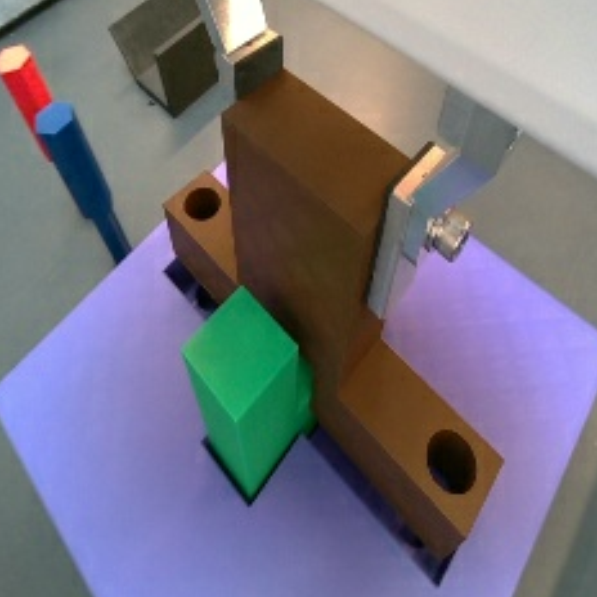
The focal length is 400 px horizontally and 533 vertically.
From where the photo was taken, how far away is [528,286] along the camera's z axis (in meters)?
0.222

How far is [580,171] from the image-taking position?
0.327 meters

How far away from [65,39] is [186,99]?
0.176 metres

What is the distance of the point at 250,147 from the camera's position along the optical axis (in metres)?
0.136

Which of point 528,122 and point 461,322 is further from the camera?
point 461,322

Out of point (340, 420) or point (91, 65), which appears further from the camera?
point (91, 65)

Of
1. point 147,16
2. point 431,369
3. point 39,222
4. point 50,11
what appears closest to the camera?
point 431,369

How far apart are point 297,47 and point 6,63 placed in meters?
0.256

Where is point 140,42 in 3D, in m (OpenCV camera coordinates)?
(-0.153, -0.186, 0.386)

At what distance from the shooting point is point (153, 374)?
8.15 inches

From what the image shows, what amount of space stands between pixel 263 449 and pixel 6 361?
22.0 centimetres

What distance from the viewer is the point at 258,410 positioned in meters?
0.140

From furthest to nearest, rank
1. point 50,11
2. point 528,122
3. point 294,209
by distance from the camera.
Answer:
point 50,11 > point 294,209 > point 528,122

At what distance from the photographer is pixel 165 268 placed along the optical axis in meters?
0.234

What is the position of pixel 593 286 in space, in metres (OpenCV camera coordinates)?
(0.206, -0.006, 0.283)

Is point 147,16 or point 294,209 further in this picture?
point 147,16

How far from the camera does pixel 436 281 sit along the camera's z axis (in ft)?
0.740

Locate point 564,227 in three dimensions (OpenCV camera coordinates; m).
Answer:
(0.200, -0.040, 0.304)

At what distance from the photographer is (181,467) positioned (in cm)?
18.7

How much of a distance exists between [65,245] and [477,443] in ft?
1.008

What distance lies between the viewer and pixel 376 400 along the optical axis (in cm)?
17.4

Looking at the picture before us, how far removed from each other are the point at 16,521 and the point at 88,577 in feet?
0.323

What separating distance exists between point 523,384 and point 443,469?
5.3 centimetres
